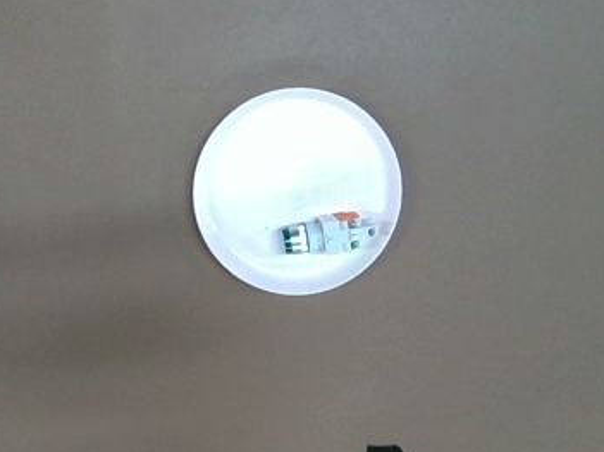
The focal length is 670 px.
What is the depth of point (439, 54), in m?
0.588
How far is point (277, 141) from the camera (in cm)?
59.7
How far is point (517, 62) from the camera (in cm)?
58.9
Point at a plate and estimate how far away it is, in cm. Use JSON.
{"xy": [300, 153], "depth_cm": 59.9}
